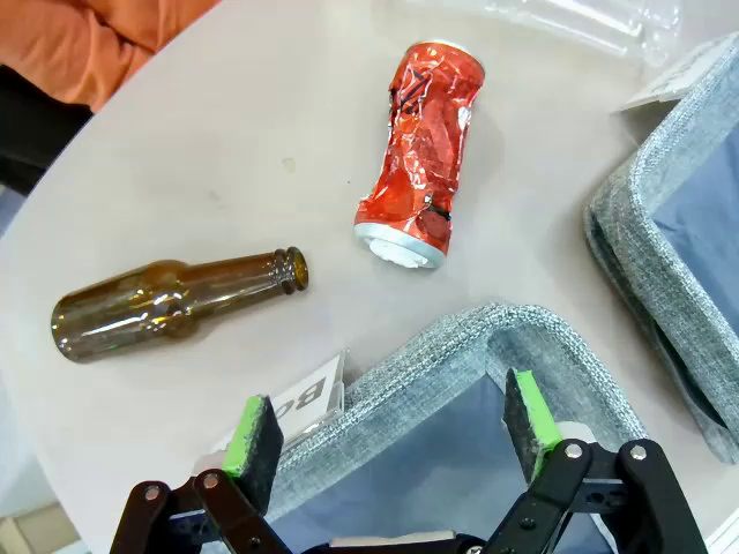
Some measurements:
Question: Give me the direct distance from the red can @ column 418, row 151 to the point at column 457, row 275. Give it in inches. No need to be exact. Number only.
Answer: 3

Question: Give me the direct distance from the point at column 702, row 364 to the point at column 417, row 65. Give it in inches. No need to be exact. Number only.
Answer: 9

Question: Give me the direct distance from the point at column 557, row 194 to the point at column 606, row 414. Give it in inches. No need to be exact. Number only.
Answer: 6

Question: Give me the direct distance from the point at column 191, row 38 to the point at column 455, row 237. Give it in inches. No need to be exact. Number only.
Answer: 11

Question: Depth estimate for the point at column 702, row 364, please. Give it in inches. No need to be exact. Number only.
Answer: 6

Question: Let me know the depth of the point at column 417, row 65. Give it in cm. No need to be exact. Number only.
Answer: 21

